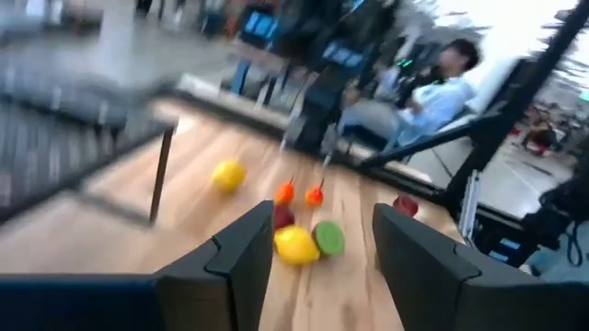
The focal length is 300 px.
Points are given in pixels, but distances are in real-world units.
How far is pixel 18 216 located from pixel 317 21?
36.4 centimetres

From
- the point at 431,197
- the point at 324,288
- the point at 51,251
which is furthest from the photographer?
the point at 431,197

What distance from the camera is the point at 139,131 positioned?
26.9cm

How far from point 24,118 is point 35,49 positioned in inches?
124.03

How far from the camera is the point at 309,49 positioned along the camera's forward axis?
40.1 centimetres

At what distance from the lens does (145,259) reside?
317 mm

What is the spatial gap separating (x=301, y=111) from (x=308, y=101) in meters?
0.03

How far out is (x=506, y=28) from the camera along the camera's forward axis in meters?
2.77

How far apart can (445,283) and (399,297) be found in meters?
0.02

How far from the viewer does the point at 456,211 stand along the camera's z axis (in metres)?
0.70

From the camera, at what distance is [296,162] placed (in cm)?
64.0

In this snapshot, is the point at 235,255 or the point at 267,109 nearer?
the point at 235,255

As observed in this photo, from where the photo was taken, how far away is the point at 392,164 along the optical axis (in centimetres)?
79.5

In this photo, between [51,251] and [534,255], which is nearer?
[51,251]

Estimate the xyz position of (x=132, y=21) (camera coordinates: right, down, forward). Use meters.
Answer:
(-2.231, -2.012, 4.035)

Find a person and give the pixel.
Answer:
[432, 92]

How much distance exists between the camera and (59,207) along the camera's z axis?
33.3 cm

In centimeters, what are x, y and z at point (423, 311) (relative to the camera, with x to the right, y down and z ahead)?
(3.1, 3.4, 7.1)
